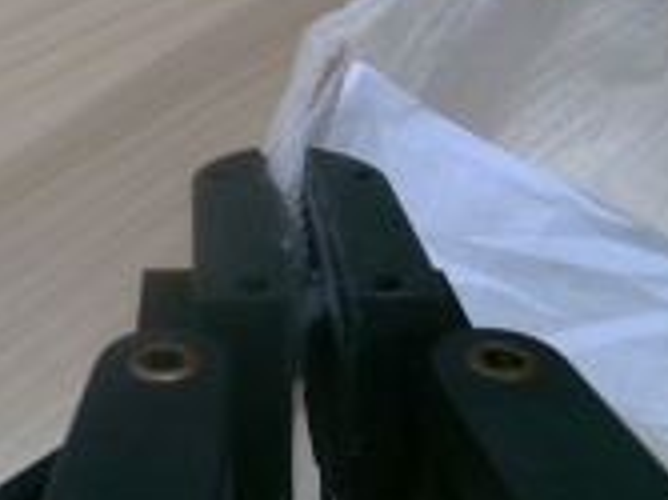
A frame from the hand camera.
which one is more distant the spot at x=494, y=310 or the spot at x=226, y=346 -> The spot at x=494, y=310.
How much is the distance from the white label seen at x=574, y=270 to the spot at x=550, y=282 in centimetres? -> Around 1.1 cm.
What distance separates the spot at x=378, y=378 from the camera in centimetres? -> Around 8.0 cm.
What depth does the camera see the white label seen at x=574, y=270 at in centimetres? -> Around 26.6 cm.
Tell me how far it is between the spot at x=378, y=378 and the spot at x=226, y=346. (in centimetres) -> Around 1.4 cm.
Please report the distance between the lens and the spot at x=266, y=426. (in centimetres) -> Around 8.0 cm.
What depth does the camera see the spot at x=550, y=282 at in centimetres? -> Around 26.0 cm.
